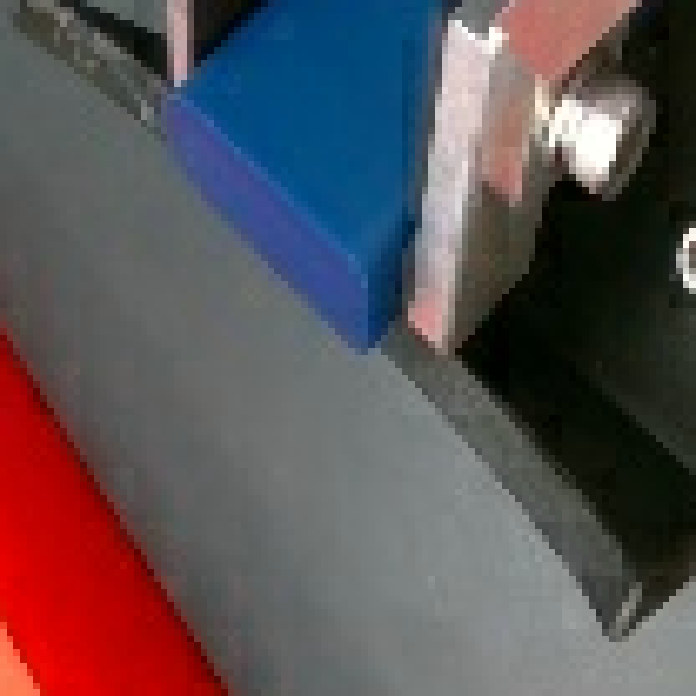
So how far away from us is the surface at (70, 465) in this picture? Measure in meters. Approximately 0.257m.
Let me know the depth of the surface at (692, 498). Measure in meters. The depth is 0.170m.
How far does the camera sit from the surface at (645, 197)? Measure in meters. Looks like 0.189m.
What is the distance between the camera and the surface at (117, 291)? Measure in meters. Close to 0.256m.
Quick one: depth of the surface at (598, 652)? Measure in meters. The depth is 0.199m.
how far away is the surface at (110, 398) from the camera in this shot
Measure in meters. Estimated at 0.257m.
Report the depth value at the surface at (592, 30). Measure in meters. About 0.113m.
